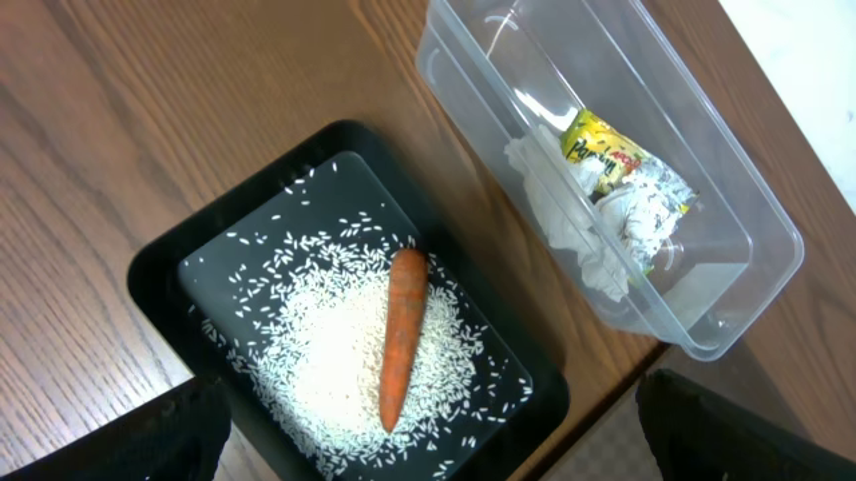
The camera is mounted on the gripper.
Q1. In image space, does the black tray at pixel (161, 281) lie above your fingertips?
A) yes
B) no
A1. A

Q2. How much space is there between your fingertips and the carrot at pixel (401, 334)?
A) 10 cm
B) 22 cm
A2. B

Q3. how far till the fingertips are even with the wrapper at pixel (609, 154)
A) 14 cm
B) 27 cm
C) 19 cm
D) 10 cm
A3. B

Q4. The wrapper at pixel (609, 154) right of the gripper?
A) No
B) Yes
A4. B

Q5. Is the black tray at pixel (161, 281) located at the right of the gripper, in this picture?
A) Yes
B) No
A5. B

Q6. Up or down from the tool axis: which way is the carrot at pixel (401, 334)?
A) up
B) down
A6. B

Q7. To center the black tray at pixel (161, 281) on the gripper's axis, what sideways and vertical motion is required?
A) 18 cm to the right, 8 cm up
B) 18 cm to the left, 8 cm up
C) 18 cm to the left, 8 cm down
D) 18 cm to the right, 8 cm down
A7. C

